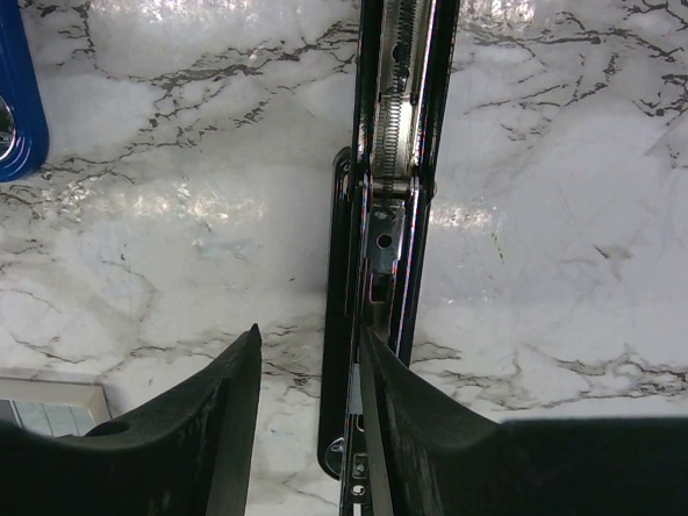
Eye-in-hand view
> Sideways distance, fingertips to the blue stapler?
left by 10 centimeters
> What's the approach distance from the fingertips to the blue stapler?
5 centimeters
